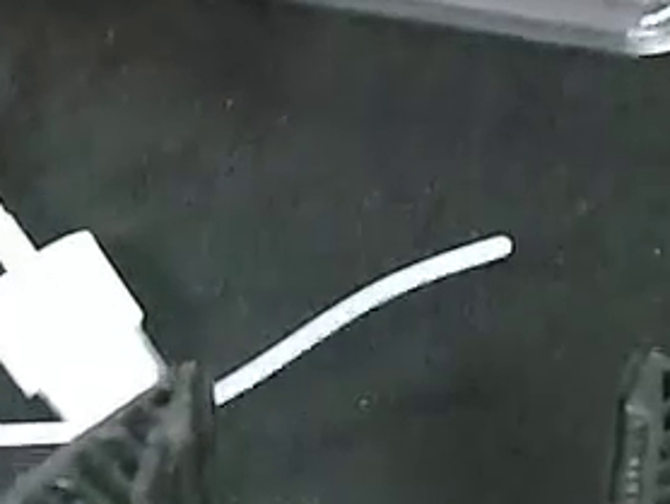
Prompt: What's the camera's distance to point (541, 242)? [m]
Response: It's roughly 0.199 meters from the lens.

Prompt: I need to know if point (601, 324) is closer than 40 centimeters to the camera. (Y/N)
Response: Y.

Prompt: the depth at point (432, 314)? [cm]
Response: Depth: 19.4 centimeters.

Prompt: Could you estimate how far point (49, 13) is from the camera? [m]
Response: I'd estimate 0.198 meters.

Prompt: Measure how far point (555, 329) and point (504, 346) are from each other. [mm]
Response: ~10 millimeters

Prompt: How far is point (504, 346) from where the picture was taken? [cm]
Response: It's 19.4 centimeters away.

